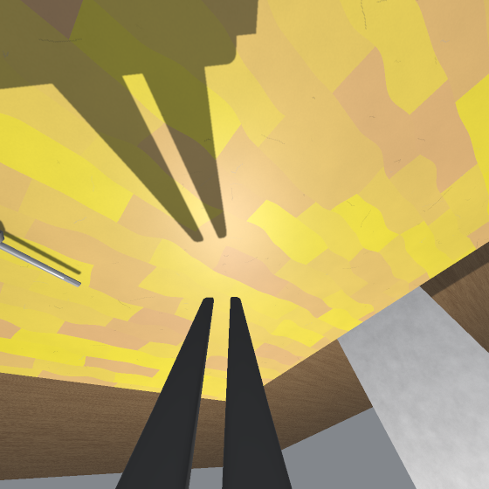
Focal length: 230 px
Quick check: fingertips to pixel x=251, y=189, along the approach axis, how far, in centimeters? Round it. About 3 centimeters, forward only.
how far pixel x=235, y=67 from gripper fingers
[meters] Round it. Close to 0.12 meters.
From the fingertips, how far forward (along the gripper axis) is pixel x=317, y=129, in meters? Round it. Approximately 0.03 meters.
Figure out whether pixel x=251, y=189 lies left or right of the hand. Right, I think.
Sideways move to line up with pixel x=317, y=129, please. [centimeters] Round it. Just about 5 centimeters right.
